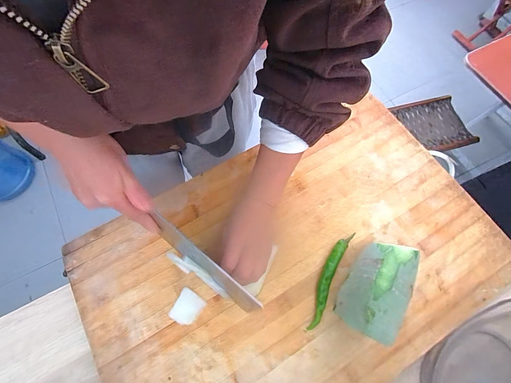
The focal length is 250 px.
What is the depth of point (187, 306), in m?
0.322
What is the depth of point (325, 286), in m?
0.330
